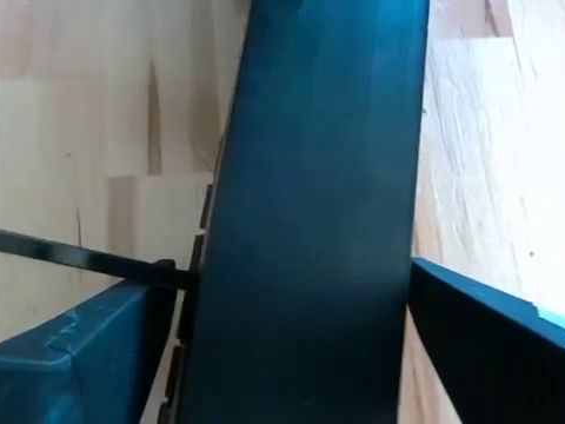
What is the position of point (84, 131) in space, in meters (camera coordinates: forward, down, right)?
(0.141, -0.031, -0.076)

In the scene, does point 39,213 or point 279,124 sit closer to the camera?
point 279,124

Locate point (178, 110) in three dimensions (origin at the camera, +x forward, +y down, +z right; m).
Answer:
(0.147, -0.040, -0.041)

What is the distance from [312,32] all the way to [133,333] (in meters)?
0.086

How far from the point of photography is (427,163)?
0.157m

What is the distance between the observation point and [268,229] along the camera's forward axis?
89 millimetres

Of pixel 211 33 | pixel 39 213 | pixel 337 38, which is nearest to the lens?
pixel 337 38

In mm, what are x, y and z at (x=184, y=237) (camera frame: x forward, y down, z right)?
(139, 9, -37)

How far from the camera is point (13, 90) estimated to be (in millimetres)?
140

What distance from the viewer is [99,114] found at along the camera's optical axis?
14.3 centimetres

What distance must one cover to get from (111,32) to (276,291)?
0.129 m

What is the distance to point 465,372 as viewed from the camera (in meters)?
0.083

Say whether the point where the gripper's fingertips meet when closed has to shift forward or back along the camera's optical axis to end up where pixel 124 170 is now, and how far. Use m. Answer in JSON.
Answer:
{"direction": "forward", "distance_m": 0.031}

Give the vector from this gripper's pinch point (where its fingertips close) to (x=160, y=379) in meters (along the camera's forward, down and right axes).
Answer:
(0.019, 0.039, -0.046)

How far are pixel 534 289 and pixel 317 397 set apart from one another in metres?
0.117

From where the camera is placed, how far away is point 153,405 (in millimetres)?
127

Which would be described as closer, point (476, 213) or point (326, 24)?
point (326, 24)

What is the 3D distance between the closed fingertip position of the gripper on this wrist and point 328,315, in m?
0.024

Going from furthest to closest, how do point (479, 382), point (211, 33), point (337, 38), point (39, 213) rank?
point (211, 33) → point (39, 213) → point (337, 38) → point (479, 382)

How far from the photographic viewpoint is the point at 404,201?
0.096 m

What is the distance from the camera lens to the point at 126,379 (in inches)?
2.85

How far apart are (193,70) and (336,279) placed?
10.7cm

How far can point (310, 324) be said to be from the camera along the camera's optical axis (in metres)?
0.085

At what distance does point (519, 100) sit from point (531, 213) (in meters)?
0.049

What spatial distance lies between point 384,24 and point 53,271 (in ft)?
0.441

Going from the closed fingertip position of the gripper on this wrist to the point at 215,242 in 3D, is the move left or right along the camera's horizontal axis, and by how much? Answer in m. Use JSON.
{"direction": "left", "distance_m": 0.019}

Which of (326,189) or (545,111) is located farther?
(545,111)
